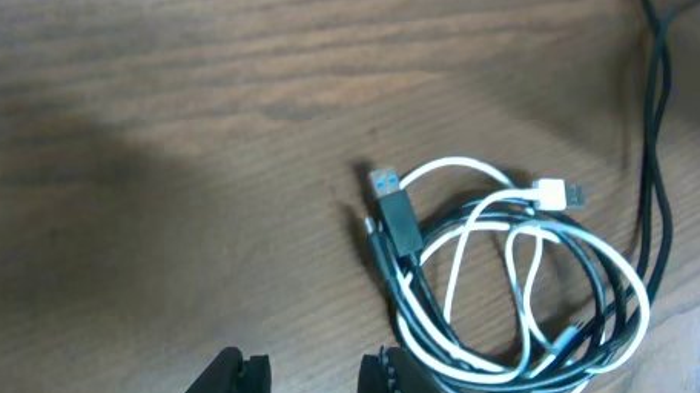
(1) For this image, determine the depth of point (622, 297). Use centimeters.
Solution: 24.5
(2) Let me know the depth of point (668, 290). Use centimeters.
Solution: 28.5
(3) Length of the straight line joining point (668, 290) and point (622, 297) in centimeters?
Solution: 6.1
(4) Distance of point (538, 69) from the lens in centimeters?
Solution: 30.2
